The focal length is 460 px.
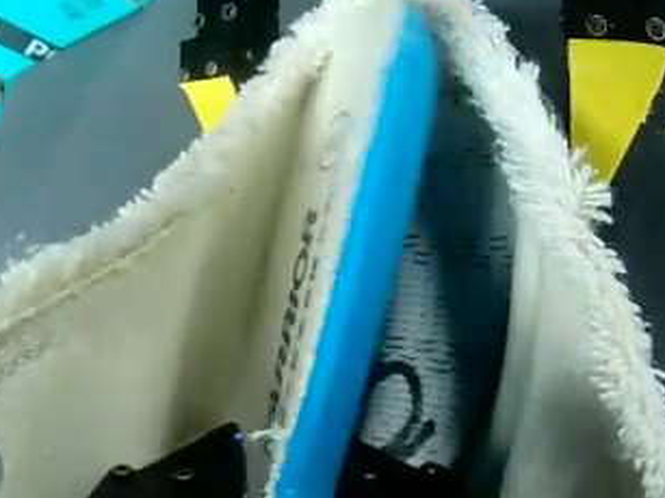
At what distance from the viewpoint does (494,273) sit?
0.104 metres

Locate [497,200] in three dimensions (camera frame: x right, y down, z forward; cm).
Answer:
(4.1, -1.2, 10.9)

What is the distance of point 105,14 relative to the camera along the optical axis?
0.833 ft

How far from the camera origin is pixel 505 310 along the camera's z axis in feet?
0.329

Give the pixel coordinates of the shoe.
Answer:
[135,364]

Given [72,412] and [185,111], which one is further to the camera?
[185,111]

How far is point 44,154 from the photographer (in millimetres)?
235

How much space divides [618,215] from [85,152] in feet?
0.756

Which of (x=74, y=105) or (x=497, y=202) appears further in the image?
(x=74, y=105)

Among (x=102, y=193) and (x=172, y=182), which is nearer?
(x=172, y=182)

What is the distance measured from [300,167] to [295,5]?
0.106 metres

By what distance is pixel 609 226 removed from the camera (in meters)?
0.095

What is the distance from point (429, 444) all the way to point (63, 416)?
7.9cm

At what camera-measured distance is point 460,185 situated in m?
0.114

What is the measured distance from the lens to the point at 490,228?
0.353 ft

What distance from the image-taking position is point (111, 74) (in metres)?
0.224

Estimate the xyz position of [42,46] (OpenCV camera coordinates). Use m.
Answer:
(-0.236, -0.175, 0.300)

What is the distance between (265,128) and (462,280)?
0.188ft
